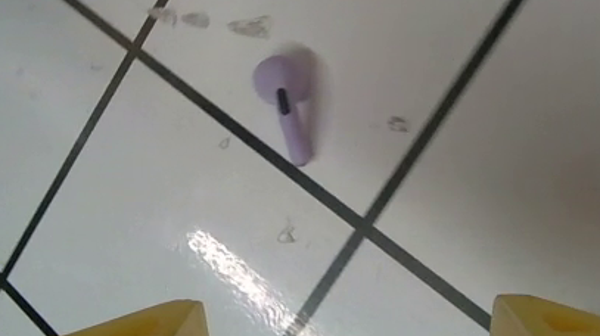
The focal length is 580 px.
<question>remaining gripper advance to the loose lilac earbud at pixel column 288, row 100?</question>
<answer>85 millimeters</answer>
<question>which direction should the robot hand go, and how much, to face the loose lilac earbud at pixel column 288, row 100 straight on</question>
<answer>left by 16 millimeters / up by 0 millimeters</answer>
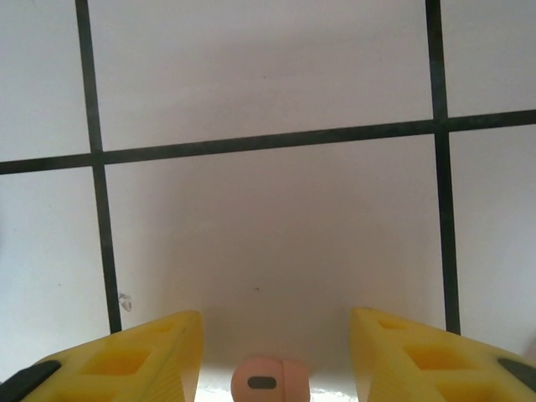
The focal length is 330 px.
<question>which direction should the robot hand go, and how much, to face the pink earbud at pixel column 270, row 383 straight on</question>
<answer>left by 1 millimeter / down by 8 millimeters</answer>
